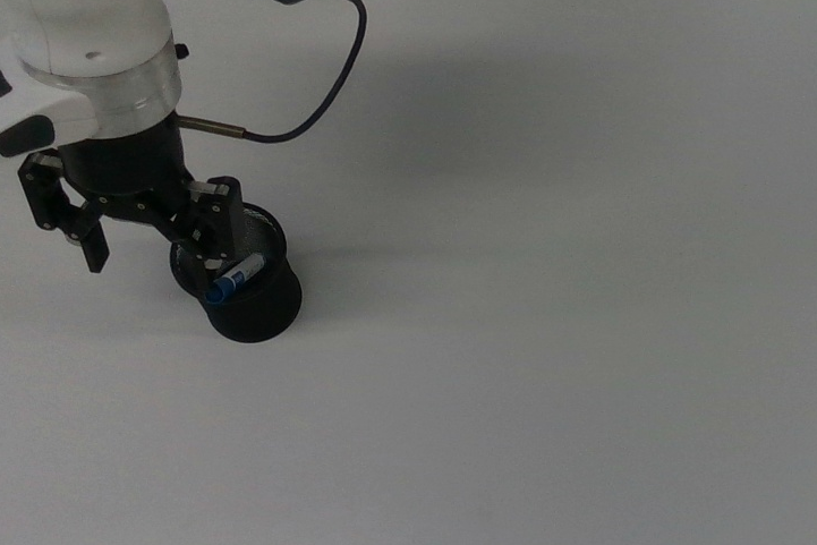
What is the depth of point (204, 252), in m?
0.715
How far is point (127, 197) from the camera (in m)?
0.682
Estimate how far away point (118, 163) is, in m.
0.624
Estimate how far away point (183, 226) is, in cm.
70.2
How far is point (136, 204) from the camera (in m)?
0.673
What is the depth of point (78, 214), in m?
0.693
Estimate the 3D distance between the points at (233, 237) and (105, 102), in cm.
16.3
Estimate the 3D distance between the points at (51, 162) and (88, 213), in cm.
4.1
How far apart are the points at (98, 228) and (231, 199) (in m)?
0.122
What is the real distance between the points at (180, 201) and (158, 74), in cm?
11.3
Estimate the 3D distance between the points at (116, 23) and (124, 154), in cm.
9.9
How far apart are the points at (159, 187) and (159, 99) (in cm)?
8.7
